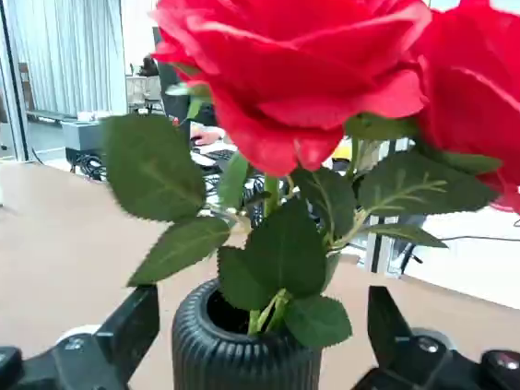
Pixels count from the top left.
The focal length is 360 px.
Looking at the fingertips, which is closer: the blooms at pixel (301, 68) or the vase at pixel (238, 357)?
the vase

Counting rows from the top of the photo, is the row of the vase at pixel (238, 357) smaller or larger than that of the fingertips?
larger

